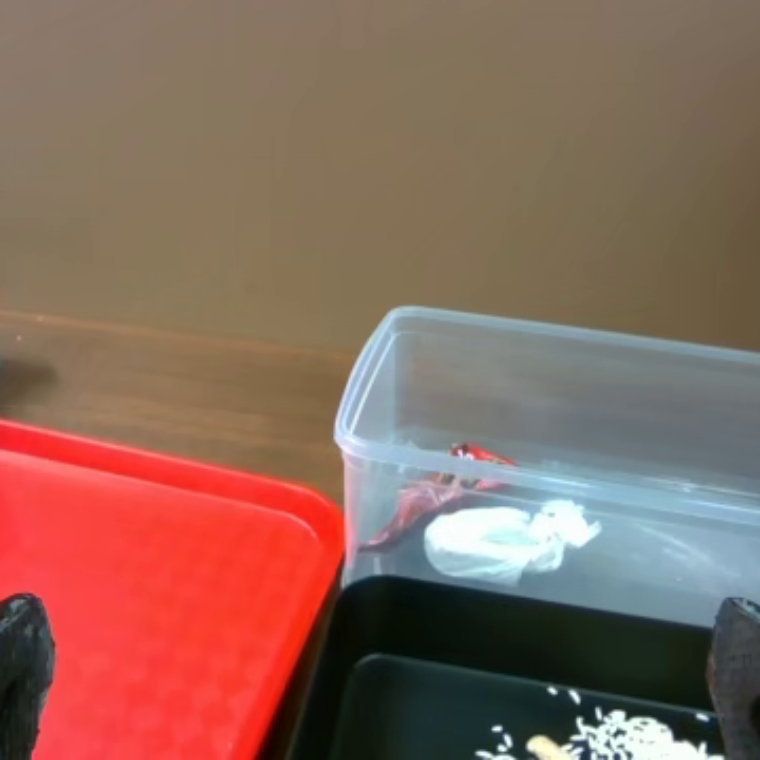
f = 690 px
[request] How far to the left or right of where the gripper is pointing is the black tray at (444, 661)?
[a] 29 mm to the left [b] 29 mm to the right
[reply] [b] 29 mm to the right
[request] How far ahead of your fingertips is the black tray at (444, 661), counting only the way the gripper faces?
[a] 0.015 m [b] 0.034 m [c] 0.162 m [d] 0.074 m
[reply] [c] 0.162 m
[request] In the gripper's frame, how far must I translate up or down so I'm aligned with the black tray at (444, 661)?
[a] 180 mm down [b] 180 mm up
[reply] [a] 180 mm down
